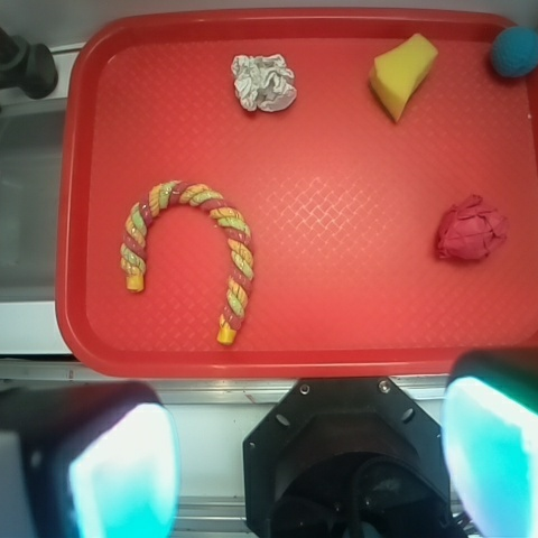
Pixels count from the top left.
Determine the physical width of the yellow sponge at 400,70. No need to be exact.
=> About 39 mm, judging by the image.
longest dimension the yellow sponge at 400,70
No need to be exact.
=> It comes to about 61 mm.
How far into the scene is the yellow sponge at 400,70, counting from the camera? No need to be exact.
=> Roughly 280 mm from the viewpoint.
Estimate how far the yellow sponge at 400,70 lies from the teal ball at 517,49 in the physical scene. No need to be exact.
=> Close to 98 mm.
